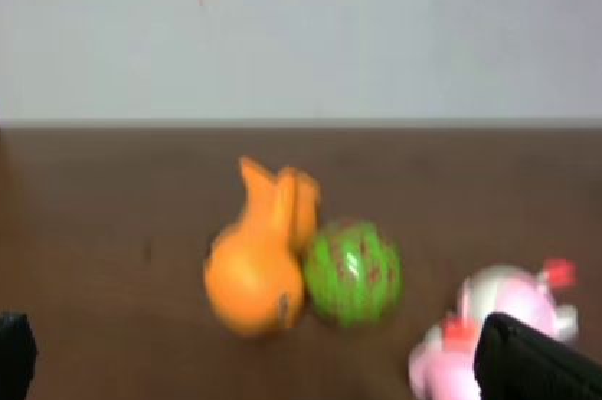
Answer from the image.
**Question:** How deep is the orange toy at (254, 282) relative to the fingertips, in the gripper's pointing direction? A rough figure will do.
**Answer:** 17 cm

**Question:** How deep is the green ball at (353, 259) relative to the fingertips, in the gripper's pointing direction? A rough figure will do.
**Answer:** 17 cm

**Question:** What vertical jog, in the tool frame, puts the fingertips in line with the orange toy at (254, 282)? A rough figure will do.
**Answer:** 12 cm down

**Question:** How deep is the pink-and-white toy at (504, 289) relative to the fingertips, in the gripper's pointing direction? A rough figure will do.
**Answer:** 15 cm

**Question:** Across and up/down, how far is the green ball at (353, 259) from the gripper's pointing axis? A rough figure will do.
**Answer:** 7 cm to the right / 11 cm down

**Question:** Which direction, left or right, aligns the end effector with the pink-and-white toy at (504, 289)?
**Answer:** right

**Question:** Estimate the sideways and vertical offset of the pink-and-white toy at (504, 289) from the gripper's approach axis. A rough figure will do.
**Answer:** 15 cm to the right / 11 cm down

